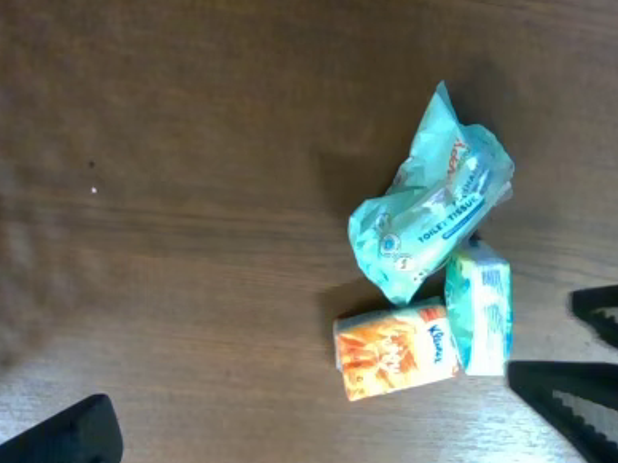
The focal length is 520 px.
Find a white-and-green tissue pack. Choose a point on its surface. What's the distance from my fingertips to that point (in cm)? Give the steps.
Where the fingertips would meet: at (372, 422), depth ≈ 9.5 cm
White-and-green tissue pack: at (480, 317), depth ≈ 30.5 cm
Ahead = object depth − fingertip depth = 30.5 − 9.5 = 21.0 cm
Right of the fingertips ≈ 6.2 cm
Down from the fingertips ≈ 1.2 cm
Distance = √(ahead² + right² + down²) = √(21.0² + 6.2² + 1.2²) = 21.9 cm
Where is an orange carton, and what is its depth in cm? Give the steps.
Position in the image: (392, 355)
Opposite edges: (337, 362), (450, 337)
Apparent size = √((450 − 337)² + (362 − 337)²) = 116 px
Physical size ≈ 7.4 cm
Depth = focal length × physical size / apparent size = 520 × 7.4 / 116 = 33.2 cm
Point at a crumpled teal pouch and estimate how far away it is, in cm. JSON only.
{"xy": [427, 215], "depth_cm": 29.4}
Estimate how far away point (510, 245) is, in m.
0.351
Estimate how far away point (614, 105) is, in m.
0.335
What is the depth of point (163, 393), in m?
0.349
